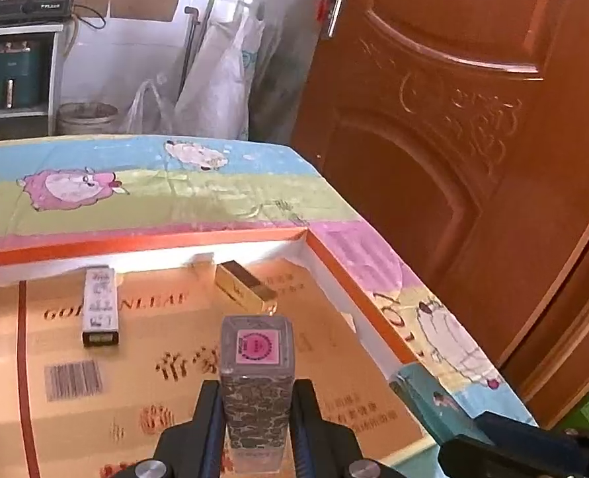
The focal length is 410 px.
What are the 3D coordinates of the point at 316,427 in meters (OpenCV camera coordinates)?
(0.006, 0.045, 0.091)

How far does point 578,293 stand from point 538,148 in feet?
0.75

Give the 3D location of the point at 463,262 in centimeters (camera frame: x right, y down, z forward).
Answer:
(30.0, 3.5, 67.8)

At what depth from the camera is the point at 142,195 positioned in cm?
42.6

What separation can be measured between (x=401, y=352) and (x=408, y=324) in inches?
3.17

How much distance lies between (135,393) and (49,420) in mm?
56

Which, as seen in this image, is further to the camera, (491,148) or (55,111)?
(55,111)

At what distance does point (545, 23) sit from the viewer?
48.6 cm

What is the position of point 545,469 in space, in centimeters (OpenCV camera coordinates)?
(9.3, 7.8, 10.8)

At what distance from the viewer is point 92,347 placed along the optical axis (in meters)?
0.23

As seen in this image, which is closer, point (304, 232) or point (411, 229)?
point (304, 232)

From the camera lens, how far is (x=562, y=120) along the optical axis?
19.45 inches

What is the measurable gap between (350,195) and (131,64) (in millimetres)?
1430

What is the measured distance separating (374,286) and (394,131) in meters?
0.51

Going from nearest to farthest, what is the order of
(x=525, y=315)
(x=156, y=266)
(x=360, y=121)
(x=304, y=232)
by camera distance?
(x=156, y=266) < (x=304, y=232) < (x=525, y=315) < (x=360, y=121)

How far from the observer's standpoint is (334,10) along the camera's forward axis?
0.94 metres

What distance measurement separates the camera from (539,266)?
54.8cm

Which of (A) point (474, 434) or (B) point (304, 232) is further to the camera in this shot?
(B) point (304, 232)

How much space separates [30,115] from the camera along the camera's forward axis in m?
1.32

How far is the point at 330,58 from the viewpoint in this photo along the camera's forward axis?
0.99 m

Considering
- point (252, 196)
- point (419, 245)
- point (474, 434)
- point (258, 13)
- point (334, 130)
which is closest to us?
point (474, 434)

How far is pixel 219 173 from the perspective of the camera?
52.6 centimetres

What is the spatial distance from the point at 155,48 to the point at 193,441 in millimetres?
2068
